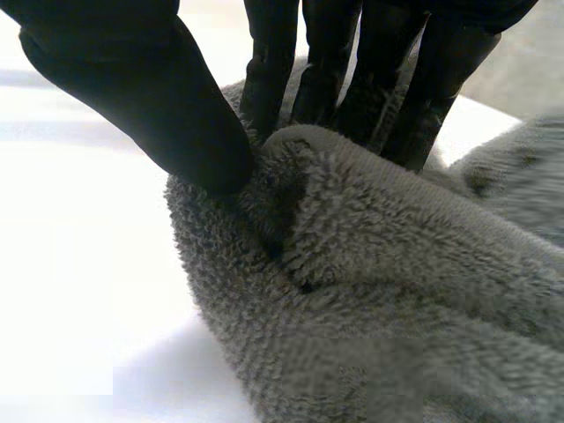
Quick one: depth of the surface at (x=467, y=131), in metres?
The camera is 0.566 m from the surface at (x=467, y=131).
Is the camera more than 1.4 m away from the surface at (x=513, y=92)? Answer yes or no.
no
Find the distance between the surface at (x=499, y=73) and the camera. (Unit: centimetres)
71.1 cm or so.
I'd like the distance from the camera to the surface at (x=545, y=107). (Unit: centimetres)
The surface at (x=545, y=107) sits about 64.0 cm away.
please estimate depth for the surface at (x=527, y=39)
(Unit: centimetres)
About 65.8 cm.
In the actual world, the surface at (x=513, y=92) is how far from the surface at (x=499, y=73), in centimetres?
Looks like 5.3 cm.
